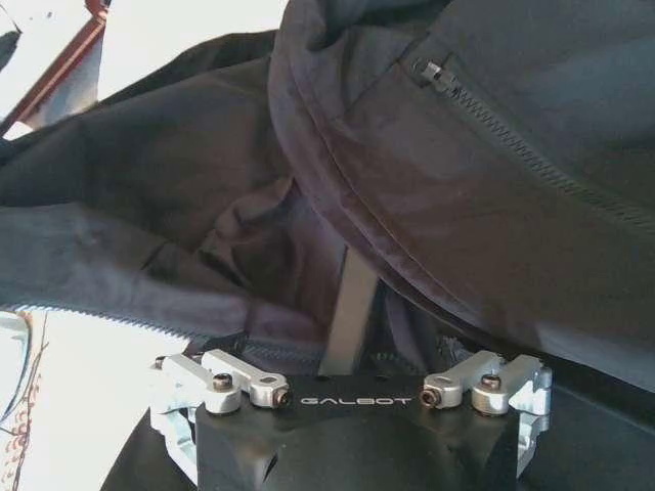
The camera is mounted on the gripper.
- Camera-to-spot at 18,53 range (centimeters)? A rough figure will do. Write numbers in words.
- two hundred seventy-three centimetres
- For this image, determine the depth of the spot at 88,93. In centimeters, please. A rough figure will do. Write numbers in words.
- two hundred eighty-four centimetres
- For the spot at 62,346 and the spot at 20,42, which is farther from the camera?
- the spot at 20,42
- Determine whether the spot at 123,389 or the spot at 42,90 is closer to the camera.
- the spot at 123,389
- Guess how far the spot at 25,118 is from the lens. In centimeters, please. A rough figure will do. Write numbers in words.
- three hundred five centimetres
